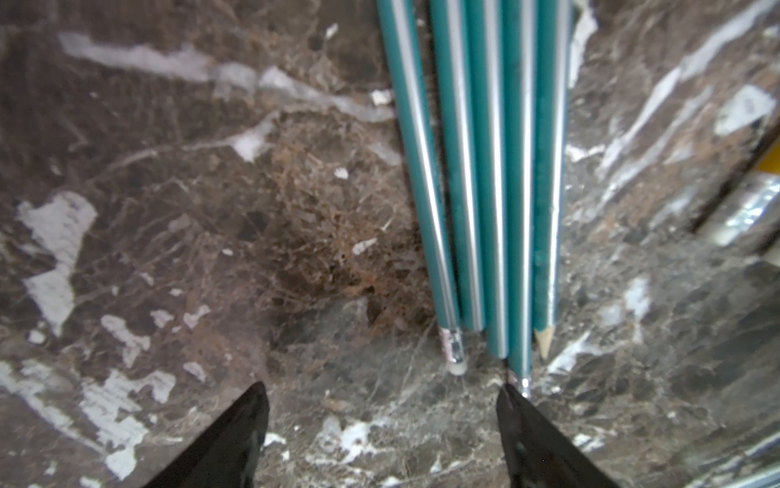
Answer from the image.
(1) Before approaching the teal pencils at (486, 169), how far must I move horizontally and vertically to be lined up?
1: left: 3 cm; up: 7 cm
2: right: 3 cm; down: 7 cm
3: right: 3 cm; up: 7 cm
4: left: 3 cm; down: 7 cm
Solution: 3
